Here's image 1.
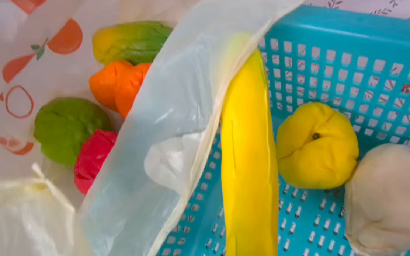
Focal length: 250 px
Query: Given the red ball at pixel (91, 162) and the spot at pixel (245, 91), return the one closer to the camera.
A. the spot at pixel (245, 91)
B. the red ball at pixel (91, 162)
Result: A
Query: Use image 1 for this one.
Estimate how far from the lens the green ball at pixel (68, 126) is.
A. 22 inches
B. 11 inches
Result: B
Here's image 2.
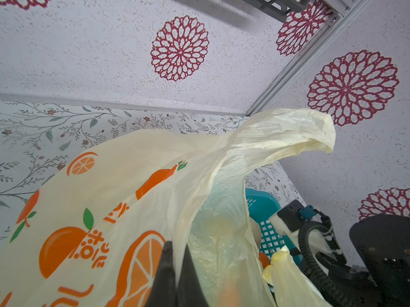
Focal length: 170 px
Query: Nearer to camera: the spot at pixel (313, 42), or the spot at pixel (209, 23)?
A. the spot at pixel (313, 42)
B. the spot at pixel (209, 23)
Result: B
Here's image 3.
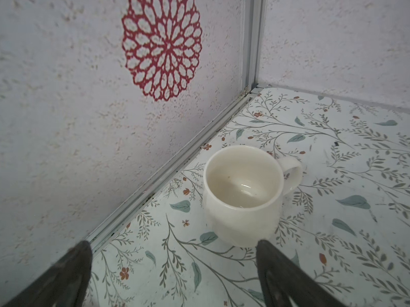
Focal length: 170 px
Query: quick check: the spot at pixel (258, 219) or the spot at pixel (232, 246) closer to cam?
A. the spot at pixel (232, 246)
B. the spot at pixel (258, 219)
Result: B
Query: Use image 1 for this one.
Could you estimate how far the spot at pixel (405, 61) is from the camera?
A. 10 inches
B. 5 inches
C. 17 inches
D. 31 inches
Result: B
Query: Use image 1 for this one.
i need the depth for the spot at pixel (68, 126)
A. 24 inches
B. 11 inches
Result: B
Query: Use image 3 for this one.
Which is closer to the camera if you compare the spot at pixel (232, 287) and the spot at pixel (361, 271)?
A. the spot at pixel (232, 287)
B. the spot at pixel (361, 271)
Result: A
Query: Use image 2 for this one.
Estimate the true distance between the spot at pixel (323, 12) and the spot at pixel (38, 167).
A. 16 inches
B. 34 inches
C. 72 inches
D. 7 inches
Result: B
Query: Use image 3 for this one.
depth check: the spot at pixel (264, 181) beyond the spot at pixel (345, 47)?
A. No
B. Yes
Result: A
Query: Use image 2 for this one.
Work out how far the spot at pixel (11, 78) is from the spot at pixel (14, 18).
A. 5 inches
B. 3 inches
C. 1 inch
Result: A
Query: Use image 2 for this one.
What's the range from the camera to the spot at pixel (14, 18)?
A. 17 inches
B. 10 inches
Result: B
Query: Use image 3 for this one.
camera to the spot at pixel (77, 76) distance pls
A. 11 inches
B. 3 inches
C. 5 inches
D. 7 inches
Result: D
